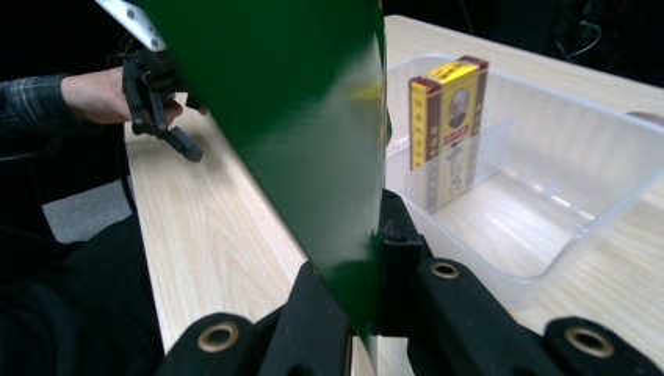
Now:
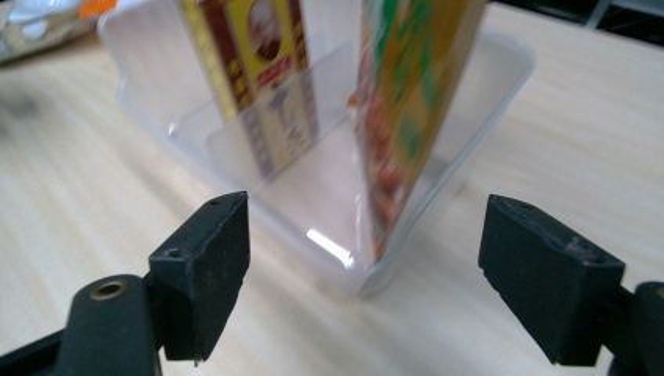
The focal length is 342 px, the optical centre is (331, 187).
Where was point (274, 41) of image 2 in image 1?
[462, 115]
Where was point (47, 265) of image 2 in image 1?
[276, 243]
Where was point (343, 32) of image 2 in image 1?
[505, 109]
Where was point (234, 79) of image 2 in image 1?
[431, 138]
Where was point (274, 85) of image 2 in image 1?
[453, 144]
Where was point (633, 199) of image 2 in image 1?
out of view
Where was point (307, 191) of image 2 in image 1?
[461, 226]
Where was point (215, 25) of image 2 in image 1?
[432, 105]
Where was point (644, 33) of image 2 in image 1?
out of view
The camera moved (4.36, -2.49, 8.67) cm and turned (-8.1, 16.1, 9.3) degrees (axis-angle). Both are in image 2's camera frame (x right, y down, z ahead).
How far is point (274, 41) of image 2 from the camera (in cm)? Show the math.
Match in image 1: (462, 115)
Lens distortion: small
Corrected for the turn = (462, 115) rotated by (8.1, -16.1, -9.3) degrees = (347, 56)
Disparity in x = 347 - 274 = 73 px
Pixels from centre = 347 - 331 = 16 px
Depth = (focal length · move right - pixels from centre · move ahead) / disparity = (342 · 4.36 - 16 · 8.67) / 73 = (1491.12 - 138.72) / 73 = 1352.4 / 73 = 18.5 cm
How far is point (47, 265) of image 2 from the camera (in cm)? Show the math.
Match in image 1: (276, 243)
Lens distortion: small
Corrected for the turn = (276, 243) rotated by (8.1, -16.1, -9.3) degrees = (179, 214)
Disparity in x = 179 - 47 = 132 px
Pixels from centre = 179 - 331 = -152 px
Depth = (focal length · move right - pixels from centre · move ahead) / disparity = (342 · 4.36 - (-152) · 8.67) / 132 = (1491.12 - (-1317.84)) / 132 = 2808.96 / 132 = 21.3 cm
